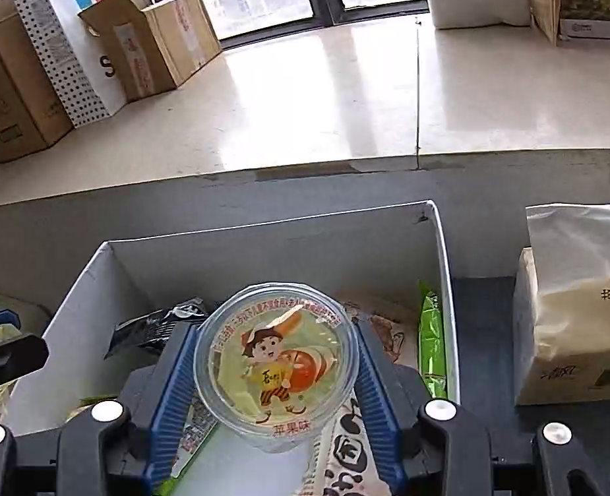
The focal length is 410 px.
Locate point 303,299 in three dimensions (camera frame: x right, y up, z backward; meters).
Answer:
(0.000, -0.015, -0.115)

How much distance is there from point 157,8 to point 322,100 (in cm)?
42.0

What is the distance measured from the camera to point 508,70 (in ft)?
1.243

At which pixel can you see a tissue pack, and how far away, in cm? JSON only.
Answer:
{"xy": [608, 320], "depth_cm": 20.0}

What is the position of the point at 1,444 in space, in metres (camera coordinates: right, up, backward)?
(-0.056, -0.038, -0.054)

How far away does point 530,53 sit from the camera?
0.405 meters

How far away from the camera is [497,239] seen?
32.6 cm

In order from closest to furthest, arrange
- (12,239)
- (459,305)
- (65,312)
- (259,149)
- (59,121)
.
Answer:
1. (65,312)
2. (459,305)
3. (259,149)
4. (12,239)
5. (59,121)

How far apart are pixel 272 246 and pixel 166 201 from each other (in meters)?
0.159

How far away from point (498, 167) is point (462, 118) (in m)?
0.068

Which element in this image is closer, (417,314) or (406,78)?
(417,314)

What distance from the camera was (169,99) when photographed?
626mm

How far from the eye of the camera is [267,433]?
0.319 feet

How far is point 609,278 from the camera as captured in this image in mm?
208

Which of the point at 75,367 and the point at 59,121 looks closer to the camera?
the point at 75,367

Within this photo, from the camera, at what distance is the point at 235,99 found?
1.691 feet

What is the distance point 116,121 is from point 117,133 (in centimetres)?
8.3

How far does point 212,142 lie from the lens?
1.385 feet
